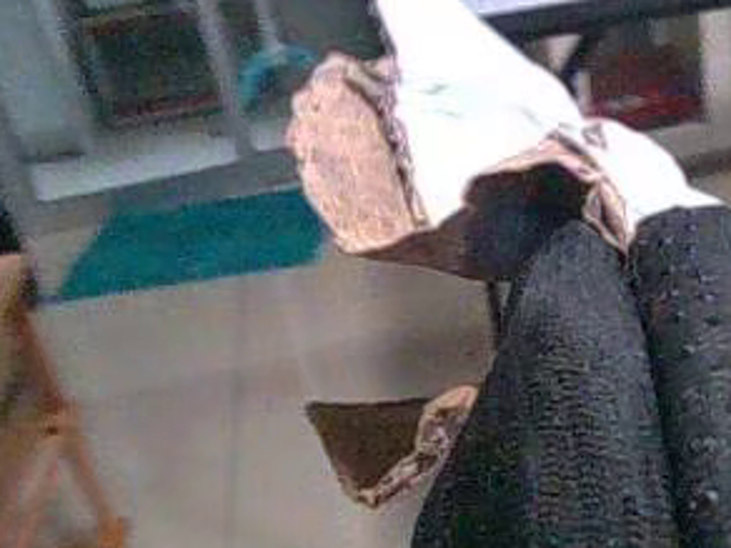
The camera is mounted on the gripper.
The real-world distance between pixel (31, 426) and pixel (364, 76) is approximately 115.5 cm.
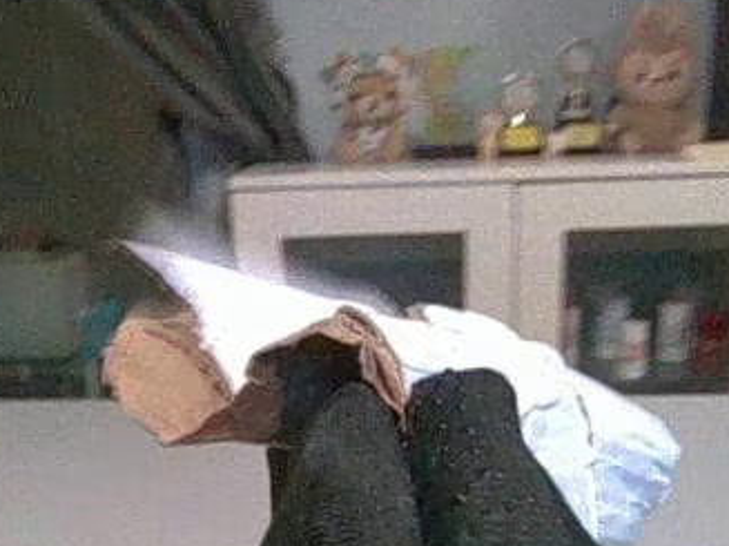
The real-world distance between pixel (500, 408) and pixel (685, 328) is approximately 123.4 cm.
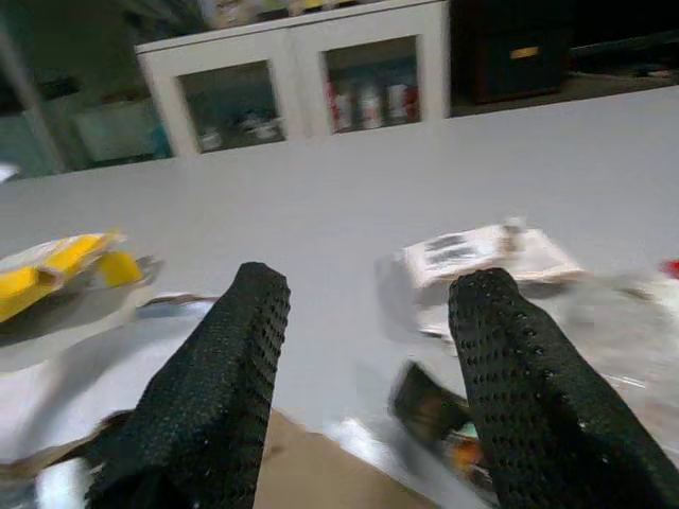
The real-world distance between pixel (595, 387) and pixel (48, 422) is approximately 28.4 cm.
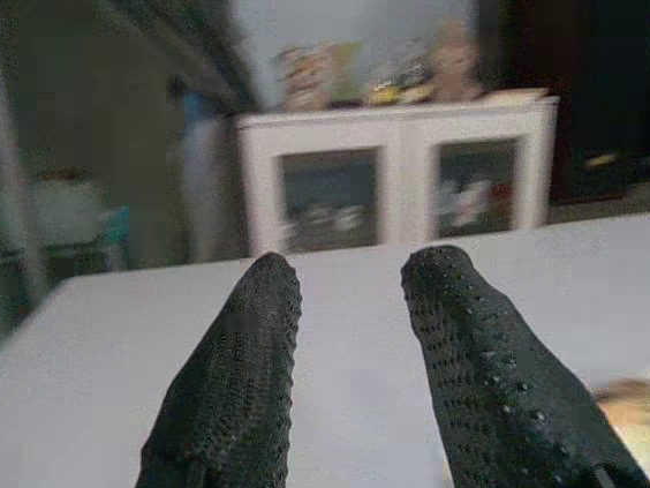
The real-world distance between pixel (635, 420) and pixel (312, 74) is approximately 108.2 cm.
